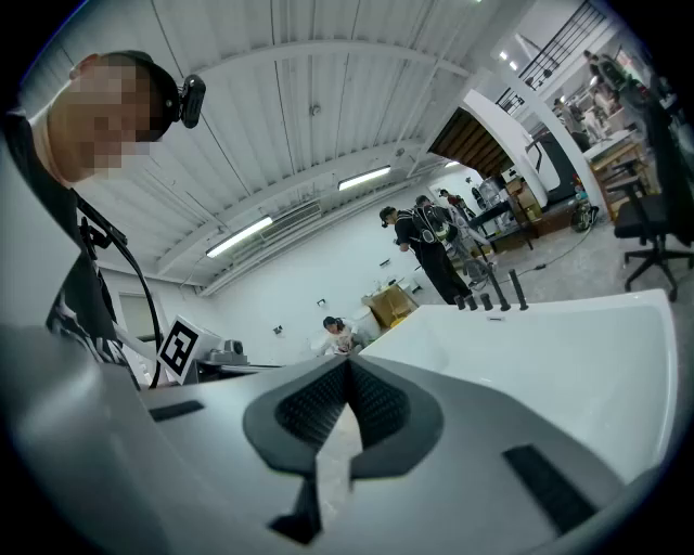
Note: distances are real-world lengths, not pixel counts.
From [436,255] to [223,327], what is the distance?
4.134 metres

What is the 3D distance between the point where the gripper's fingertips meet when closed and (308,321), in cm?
342.3

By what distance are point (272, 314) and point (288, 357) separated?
3.168 ft

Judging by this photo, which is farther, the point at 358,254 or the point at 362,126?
the point at 358,254

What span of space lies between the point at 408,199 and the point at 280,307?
402.5 centimetres

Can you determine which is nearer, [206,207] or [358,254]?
[206,207]

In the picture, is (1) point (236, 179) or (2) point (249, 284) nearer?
(1) point (236, 179)

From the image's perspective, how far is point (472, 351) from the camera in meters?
0.784

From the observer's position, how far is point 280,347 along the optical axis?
313.1 centimetres

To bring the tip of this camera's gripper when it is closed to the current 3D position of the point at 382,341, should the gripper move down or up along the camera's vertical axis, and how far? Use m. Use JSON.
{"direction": "down", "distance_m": 0.448}

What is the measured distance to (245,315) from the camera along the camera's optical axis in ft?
10.207

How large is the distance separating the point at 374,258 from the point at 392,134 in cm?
243.3

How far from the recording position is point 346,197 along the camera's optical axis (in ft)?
11.242

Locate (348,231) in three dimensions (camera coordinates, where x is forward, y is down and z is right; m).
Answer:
(3.614, -0.975, -0.010)

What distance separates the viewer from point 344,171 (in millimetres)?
2582

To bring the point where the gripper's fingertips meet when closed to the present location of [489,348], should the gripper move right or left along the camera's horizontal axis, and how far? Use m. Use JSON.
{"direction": "right", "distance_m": 0.745}

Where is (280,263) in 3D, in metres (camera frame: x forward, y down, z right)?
(3.356, -0.227, -1.484)

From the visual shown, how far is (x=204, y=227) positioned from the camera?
1.753 m

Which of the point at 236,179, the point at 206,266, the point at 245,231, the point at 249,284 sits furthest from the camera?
the point at 249,284

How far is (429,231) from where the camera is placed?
5.171 ft

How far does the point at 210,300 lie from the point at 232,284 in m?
0.673

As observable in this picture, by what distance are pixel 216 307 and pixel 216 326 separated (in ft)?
1.715

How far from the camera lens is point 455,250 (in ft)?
6.959

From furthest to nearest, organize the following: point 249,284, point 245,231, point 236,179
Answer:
point 249,284 > point 245,231 > point 236,179

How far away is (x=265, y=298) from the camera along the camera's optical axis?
10.592ft

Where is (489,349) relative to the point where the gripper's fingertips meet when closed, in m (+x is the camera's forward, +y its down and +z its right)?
(0.549, 0.344, 0.747)

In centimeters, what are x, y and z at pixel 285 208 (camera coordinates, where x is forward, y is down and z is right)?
(260.0, -113.8, -109.4)
